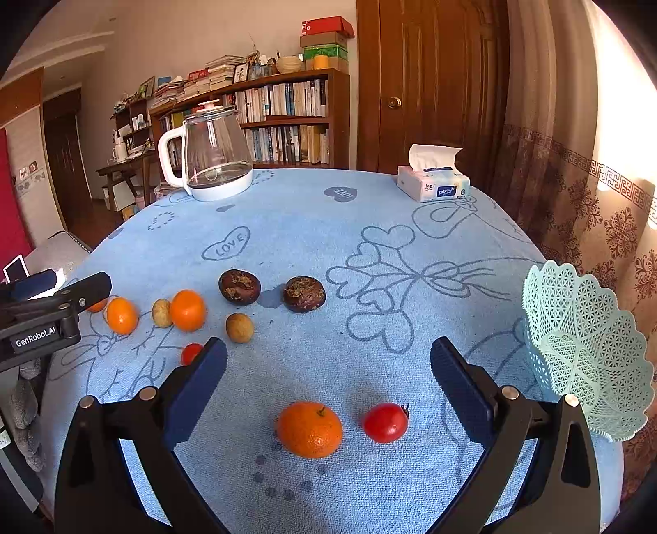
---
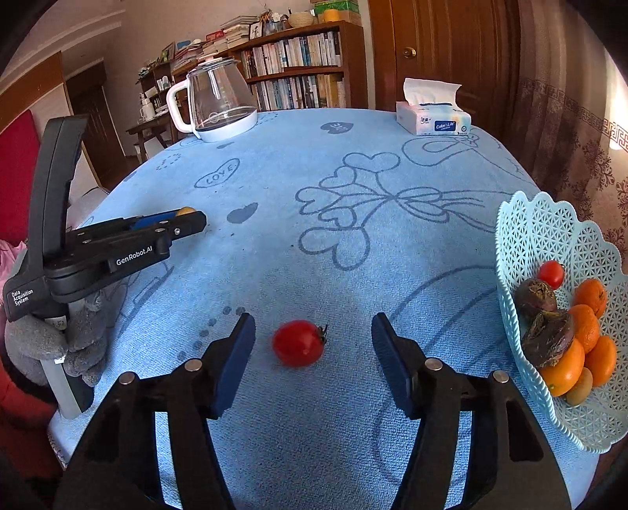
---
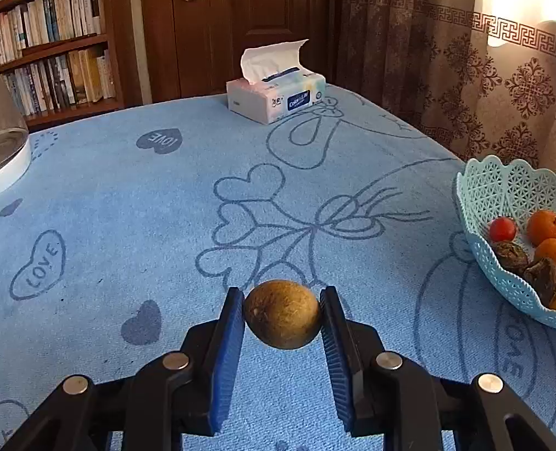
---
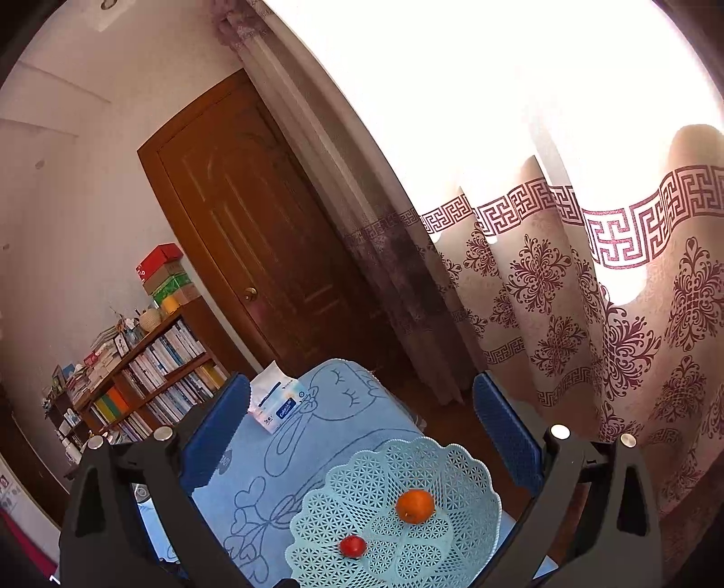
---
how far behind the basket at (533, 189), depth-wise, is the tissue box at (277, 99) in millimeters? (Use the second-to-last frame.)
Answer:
151
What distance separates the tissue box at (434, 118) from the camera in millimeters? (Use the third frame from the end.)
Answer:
328
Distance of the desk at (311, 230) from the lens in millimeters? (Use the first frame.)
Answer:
351
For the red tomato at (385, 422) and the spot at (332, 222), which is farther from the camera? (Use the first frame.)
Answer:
spot at (332, 222)
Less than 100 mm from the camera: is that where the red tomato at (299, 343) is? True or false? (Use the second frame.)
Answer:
false
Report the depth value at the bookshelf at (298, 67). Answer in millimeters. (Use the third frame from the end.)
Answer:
1049
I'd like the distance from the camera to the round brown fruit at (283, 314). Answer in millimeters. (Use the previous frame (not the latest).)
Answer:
107
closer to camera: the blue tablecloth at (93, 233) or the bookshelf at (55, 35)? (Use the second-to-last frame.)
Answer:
blue tablecloth
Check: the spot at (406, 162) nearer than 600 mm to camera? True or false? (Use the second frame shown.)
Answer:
true
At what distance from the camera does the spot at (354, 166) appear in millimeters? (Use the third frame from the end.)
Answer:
286
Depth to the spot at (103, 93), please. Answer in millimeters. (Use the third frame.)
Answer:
1081
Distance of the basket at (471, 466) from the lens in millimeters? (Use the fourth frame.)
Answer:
210
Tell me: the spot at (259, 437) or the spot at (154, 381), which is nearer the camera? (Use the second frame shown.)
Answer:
spot at (154, 381)
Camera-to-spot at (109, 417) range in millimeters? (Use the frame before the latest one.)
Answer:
64
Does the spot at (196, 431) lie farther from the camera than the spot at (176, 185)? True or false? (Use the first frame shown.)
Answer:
false
